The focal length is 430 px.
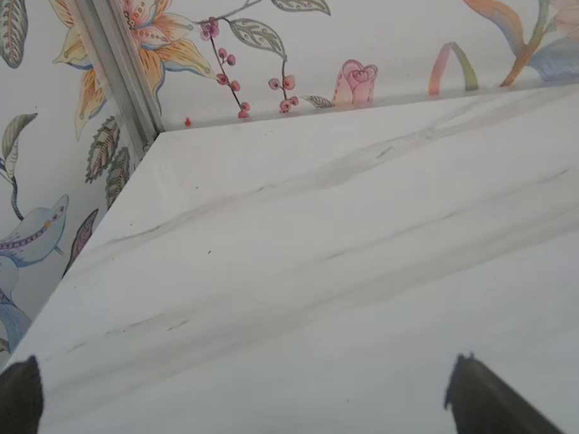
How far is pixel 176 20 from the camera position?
0.470 metres

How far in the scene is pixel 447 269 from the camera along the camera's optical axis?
0.973 feet

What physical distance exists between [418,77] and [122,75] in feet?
1.158

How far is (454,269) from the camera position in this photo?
0.296m

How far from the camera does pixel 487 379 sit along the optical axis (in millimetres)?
94

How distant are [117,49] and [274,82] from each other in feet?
0.641

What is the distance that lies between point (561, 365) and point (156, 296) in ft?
0.818

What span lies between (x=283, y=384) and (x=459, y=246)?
14.5 centimetres

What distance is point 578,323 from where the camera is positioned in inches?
10.18

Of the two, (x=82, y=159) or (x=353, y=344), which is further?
(x=82, y=159)

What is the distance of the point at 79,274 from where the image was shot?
0.356m

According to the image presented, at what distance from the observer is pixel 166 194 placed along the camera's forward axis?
0.417m

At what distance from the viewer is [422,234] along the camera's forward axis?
0.321 meters

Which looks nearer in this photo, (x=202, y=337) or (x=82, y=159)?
(x=202, y=337)

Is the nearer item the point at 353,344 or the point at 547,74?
the point at 353,344

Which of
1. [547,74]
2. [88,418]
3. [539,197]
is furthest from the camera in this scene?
[547,74]

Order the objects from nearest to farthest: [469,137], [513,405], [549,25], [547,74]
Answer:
[513,405]
[469,137]
[549,25]
[547,74]

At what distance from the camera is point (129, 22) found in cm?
47.8

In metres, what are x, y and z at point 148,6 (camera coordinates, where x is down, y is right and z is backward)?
(-0.232, -0.168, -0.463)

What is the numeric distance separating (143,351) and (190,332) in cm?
3.3

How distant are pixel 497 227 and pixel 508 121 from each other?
5.30 inches

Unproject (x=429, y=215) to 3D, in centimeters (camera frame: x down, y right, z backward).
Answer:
(-0.4, 10.1, -33.4)

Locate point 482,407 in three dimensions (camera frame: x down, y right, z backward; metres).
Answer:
(0.034, 0.037, -0.095)
